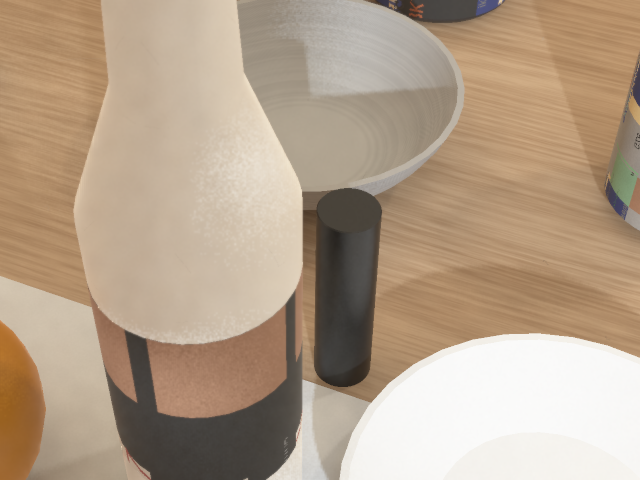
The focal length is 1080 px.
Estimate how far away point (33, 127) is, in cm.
52.1
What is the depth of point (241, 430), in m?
0.313
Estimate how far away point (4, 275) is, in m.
0.453
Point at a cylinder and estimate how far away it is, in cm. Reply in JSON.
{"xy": [345, 284], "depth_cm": 37.2}
